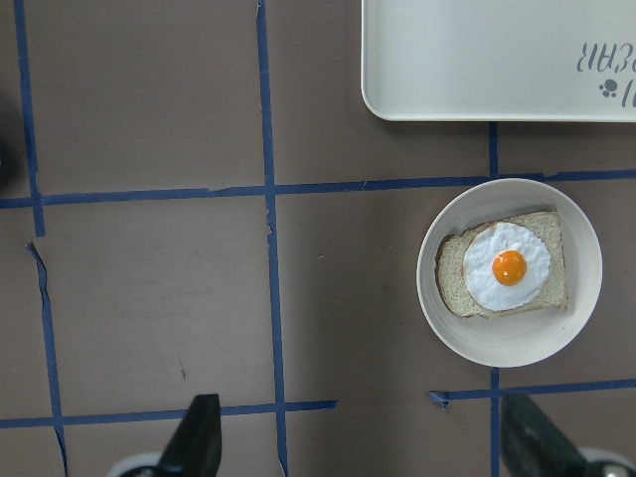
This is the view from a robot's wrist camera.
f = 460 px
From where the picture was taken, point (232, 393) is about 0.503 m away.
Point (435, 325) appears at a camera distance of 0.480 m.
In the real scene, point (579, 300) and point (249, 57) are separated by 0.433 m, point to point.
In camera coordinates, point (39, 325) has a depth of 0.487 m.
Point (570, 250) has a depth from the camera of 0.496 m.
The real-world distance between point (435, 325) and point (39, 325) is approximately 0.418 m.
